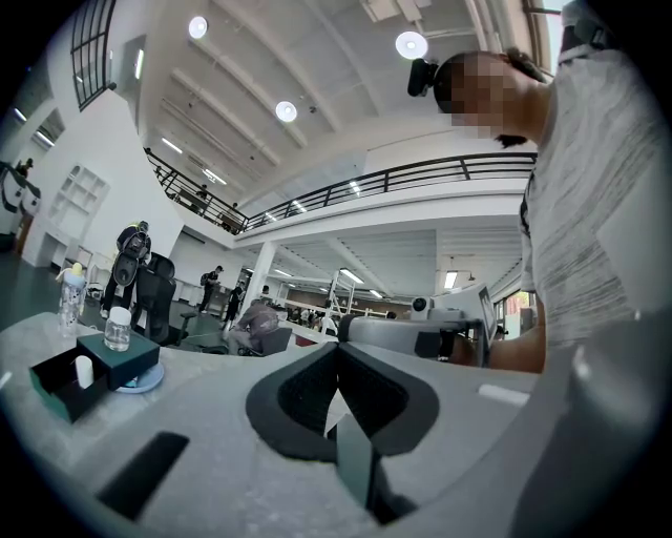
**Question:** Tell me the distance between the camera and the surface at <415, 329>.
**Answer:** approximately 0.12 meters

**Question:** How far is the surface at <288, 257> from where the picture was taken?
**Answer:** approximately 4.93 meters

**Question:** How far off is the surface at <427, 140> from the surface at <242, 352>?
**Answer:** approximately 5.10 meters

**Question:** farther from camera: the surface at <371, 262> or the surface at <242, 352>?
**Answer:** the surface at <371, 262>

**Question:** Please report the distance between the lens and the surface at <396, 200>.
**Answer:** approximately 2.00 meters

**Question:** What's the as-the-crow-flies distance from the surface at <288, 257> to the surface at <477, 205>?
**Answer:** approximately 4.76 meters

